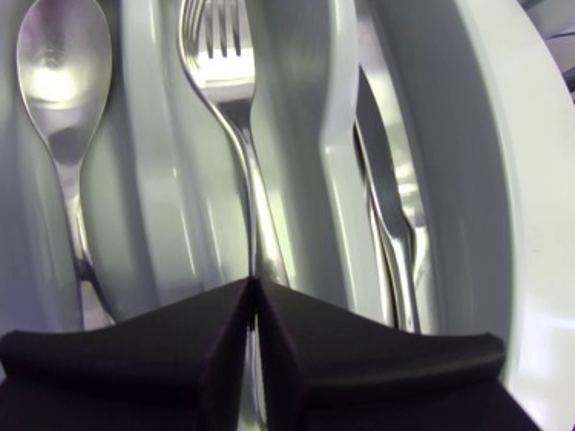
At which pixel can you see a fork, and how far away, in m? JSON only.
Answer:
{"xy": [218, 42], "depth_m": 0.118}

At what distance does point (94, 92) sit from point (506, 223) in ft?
0.561

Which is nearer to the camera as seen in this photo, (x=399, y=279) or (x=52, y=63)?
(x=52, y=63)

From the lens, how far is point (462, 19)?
0.118 metres

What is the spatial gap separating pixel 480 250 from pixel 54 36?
0.194 metres

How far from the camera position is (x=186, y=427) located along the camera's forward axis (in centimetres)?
3.8

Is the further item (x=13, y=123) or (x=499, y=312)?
(x=499, y=312)

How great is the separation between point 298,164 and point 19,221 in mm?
114

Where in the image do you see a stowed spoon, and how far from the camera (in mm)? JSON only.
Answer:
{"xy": [65, 49], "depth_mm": 97}

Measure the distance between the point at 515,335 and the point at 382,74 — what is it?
0.139m

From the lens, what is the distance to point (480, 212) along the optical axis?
0.135m

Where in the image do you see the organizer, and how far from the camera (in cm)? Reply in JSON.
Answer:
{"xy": [137, 89], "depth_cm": 8.8}

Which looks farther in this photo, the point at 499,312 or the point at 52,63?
the point at 499,312

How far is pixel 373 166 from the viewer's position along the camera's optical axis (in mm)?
151

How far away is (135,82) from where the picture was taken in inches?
3.41

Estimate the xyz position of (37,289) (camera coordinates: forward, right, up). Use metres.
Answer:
(0.108, -0.096, -0.030)

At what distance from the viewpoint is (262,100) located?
0.439ft

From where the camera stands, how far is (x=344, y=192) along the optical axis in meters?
0.127

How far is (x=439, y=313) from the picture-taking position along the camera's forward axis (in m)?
0.162

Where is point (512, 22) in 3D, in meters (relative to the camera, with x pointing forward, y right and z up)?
(0.228, 0.208, 0.166)
